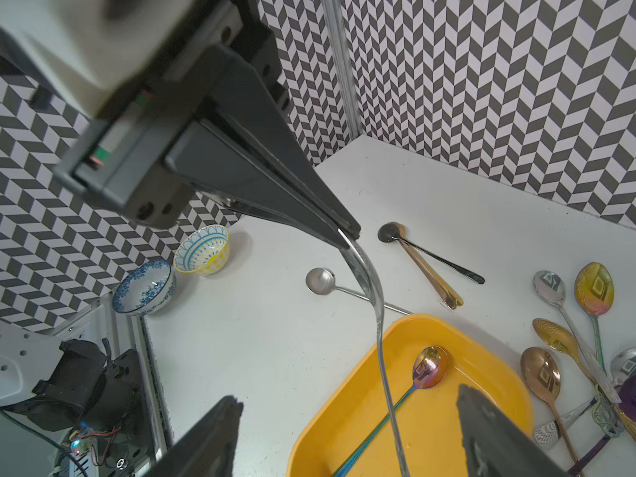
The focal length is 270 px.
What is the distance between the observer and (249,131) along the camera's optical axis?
0.346 ft

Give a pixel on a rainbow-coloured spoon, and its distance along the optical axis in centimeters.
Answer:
(429, 366), 32.6 centimeters

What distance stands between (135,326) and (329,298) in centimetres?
39.4

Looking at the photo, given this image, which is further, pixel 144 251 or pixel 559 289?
pixel 144 251

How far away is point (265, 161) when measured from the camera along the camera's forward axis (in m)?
0.112

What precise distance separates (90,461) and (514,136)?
2.672 ft

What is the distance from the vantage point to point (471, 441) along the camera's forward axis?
0.251 feet

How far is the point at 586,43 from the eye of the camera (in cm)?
33.5

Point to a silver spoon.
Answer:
[379,330]

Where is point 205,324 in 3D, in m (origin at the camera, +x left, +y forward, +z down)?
(0.206, 0.494, 0.149)

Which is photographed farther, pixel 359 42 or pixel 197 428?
pixel 359 42

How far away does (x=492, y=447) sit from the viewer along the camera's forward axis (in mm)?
66

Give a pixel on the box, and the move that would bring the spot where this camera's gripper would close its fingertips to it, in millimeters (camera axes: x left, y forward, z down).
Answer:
(439,433), offset (-132, 203, 157)

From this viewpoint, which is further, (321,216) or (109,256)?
(109,256)

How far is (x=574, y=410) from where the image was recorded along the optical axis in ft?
0.921

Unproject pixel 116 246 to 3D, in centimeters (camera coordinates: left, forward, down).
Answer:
(45.0, 61.3, 1.8)

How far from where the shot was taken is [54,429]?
33.9cm

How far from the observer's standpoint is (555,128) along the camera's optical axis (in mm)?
404

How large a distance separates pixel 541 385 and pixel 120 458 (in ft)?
1.807

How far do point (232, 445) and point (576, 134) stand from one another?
551 mm
